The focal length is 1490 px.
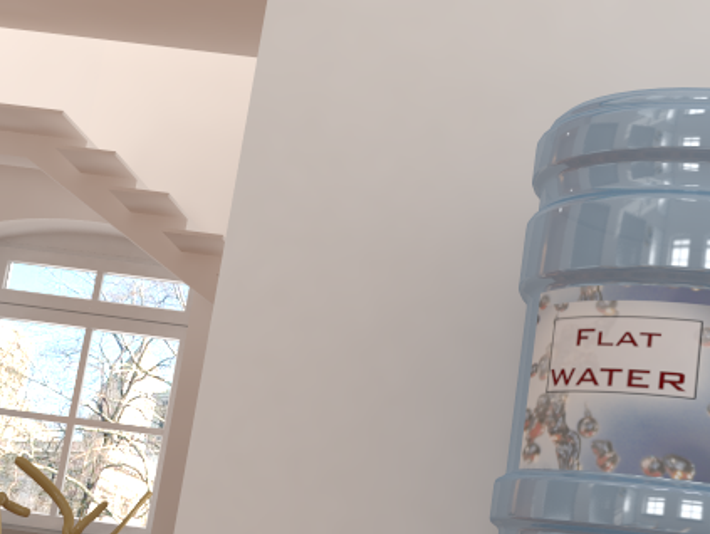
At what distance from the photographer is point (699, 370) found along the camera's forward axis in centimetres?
127

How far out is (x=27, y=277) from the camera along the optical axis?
1072 centimetres

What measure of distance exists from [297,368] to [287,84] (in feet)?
1.14

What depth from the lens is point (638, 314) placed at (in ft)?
4.26

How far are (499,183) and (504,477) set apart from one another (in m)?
0.48

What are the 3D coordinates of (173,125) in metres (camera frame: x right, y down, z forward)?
(-1.03, -0.81, 8.63)

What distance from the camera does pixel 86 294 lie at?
35.0ft

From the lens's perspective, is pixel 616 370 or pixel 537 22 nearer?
pixel 616 370

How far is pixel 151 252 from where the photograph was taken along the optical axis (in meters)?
7.77

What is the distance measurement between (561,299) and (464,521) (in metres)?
0.41

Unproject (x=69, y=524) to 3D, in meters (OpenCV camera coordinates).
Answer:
(-0.36, 0.33, 1.95)

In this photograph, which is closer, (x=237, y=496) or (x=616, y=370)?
(x=616, y=370)

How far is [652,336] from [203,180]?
7.36m

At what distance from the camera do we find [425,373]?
172cm

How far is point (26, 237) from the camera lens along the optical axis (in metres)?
8.94

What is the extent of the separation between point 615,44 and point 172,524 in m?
6.69

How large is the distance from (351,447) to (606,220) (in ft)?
1.68

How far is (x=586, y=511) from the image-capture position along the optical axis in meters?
1.27

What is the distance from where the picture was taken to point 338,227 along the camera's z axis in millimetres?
1771

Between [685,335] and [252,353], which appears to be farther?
[252,353]

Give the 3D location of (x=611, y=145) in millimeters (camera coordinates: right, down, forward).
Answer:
(235, -111, 1346)
